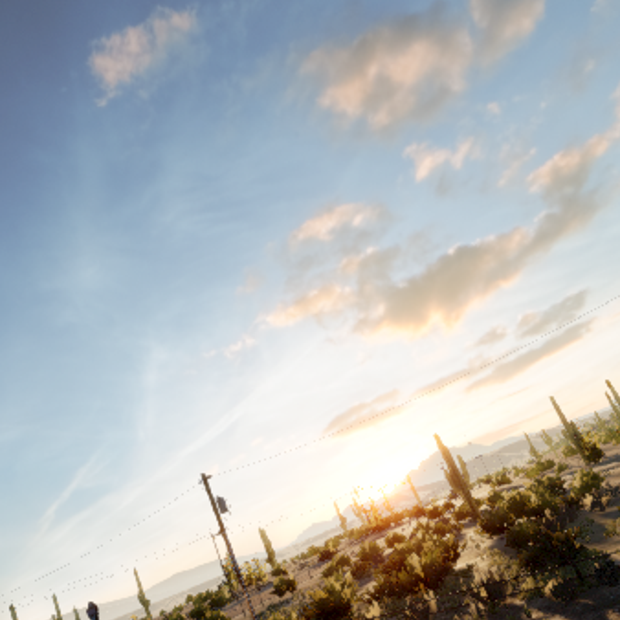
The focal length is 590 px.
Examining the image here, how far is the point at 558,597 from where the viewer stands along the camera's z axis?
1642 centimetres

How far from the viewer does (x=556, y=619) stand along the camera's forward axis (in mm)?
15090

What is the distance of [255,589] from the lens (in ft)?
224

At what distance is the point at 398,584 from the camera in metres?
25.2

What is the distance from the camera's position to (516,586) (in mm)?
20236

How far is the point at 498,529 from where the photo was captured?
35.5 metres

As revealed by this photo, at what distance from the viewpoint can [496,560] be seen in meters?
26.3

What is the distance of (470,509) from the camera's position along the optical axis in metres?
53.4

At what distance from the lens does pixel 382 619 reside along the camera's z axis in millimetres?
21548
